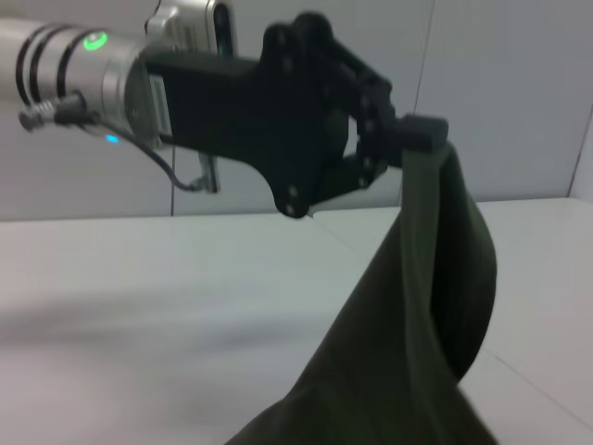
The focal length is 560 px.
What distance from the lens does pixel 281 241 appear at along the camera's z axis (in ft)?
2.465

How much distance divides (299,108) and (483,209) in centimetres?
77.5

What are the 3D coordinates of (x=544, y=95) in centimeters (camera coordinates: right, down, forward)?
(43.3, -23.1, 101.3)

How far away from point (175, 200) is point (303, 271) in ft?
0.808

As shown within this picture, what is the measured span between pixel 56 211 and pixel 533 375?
23.43 inches

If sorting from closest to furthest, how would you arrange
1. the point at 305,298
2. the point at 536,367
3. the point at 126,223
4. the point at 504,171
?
the point at 536,367 < the point at 305,298 < the point at 126,223 < the point at 504,171

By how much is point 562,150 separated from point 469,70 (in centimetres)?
28.8

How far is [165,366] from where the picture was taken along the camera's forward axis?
458mm

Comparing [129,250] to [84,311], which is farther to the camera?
[129,250]

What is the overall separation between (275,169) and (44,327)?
30.3 centimetres

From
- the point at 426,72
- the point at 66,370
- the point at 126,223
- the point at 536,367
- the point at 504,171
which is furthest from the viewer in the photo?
the point at 504,171

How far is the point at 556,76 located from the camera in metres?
1.007

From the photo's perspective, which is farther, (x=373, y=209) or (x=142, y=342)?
(x=373, y=209)

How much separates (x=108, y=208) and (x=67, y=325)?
11.53 inches

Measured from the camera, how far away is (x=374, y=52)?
85.2 centimetres

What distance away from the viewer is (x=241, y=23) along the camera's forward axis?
2.479 ft

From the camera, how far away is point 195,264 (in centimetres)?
65.5

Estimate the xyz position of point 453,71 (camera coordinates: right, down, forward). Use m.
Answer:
(0.247, -0.248, 0.921)

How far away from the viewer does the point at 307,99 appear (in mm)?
283

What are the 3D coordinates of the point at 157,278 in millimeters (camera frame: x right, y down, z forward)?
(-157, 59, 610)

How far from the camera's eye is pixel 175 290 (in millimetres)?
586

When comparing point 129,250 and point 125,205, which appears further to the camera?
point 125,205

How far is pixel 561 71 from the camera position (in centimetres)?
100.7
